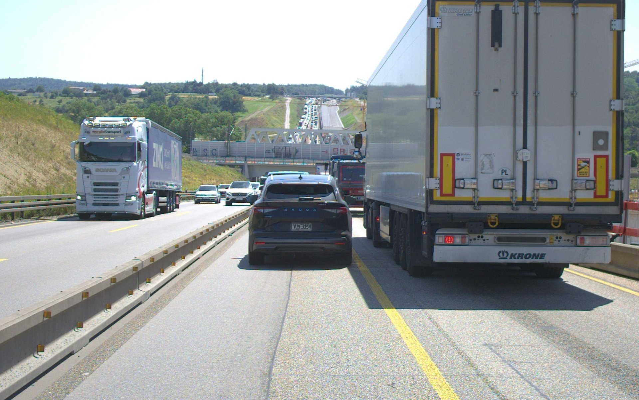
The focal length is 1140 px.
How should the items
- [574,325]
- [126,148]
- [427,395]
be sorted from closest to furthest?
[427,395] < [574,325] < [126,148]

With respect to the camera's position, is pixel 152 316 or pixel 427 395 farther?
pixel 152 316

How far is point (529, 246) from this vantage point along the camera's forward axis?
14.7m

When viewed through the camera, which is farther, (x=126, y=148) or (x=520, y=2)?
(x=126, y=148)

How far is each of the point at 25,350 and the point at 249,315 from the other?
465cm

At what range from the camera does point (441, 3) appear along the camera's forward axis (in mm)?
14387

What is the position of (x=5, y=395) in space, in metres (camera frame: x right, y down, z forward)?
(-1.99, 1.27, 7.29)

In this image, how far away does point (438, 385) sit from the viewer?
8411mm

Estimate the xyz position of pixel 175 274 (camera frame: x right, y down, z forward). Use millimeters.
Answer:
(-2049, 1121, 16439)

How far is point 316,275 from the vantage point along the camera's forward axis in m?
17.8

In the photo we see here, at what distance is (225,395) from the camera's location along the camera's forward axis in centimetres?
802

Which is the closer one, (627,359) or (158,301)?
(627,359)

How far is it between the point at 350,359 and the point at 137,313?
149 inches

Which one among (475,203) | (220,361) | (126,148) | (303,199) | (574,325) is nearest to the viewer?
(220,361)

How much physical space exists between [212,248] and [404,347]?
12.5m

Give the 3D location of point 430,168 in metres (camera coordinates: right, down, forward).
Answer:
(1.54, -0.37, 15.45)

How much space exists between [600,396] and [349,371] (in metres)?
1.96

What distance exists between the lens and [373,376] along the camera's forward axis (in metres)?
8.76

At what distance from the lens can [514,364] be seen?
31.1ft

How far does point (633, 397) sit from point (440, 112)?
22.8 ft

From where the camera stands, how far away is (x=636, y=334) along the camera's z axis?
11.3 metres

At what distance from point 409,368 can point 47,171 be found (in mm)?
61633

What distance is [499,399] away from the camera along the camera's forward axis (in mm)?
7895
